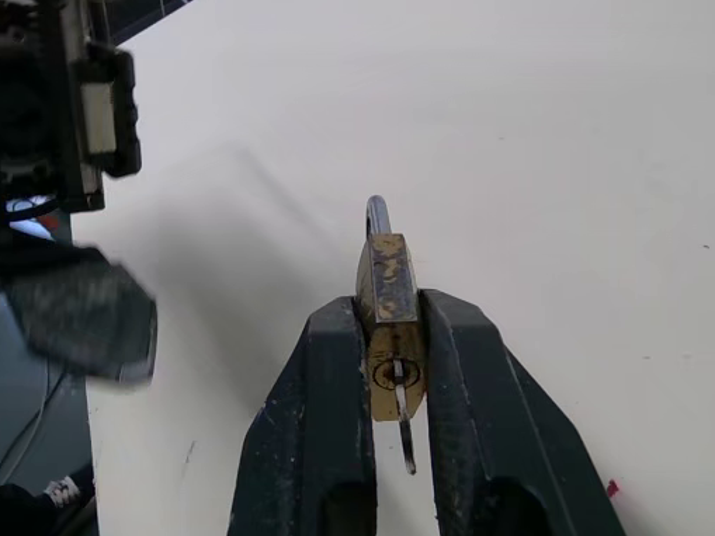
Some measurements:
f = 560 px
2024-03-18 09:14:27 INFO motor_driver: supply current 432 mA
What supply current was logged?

The logged supply current was 432 mA.

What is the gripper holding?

A brass padlock with a key in it

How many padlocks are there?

One

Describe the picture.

Dark gripper fingers hold a worn brass padlock with a key in it above a white surface, with another dark piece of equipment at the left.

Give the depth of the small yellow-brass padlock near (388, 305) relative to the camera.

3.6 in.

